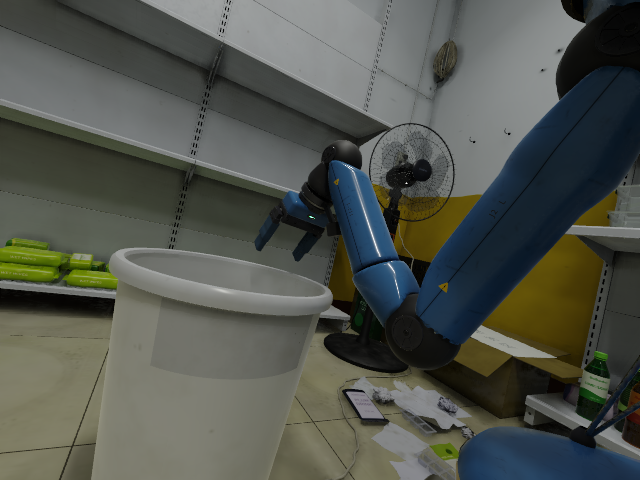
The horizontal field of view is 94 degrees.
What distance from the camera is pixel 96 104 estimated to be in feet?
4.153

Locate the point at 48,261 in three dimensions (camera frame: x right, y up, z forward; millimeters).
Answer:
(-960, -76, 1061)

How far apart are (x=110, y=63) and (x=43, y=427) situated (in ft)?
4.471

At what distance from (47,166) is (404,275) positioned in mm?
1495

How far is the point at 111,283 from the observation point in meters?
1.125

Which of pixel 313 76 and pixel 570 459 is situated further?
pixel 313 76

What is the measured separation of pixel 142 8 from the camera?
110.2 cm

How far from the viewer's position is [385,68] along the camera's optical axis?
2.047 metres

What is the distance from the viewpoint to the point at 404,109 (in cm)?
215.7

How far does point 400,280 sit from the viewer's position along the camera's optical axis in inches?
16.06

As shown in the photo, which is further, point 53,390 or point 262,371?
point 53,390

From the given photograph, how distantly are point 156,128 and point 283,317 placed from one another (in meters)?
1.349

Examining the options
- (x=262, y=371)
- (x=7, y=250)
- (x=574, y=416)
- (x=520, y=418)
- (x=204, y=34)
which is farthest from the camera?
(x=204, y=34)

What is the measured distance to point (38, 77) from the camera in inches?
46.24

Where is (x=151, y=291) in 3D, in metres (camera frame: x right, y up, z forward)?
(-0.197, -0.060, 0.350)

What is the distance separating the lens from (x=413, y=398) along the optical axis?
1.031m

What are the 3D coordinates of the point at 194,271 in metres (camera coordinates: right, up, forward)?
(-0.267, -0.067, 0.639)

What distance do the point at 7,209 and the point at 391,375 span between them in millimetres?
1648

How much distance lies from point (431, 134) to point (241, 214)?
154.9cm

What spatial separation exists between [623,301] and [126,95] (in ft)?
7.145

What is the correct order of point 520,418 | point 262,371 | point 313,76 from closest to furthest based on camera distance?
point 262,371
point 520,418
point 313,76

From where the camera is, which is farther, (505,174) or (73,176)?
(73,176)

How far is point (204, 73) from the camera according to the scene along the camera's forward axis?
1.446 metres
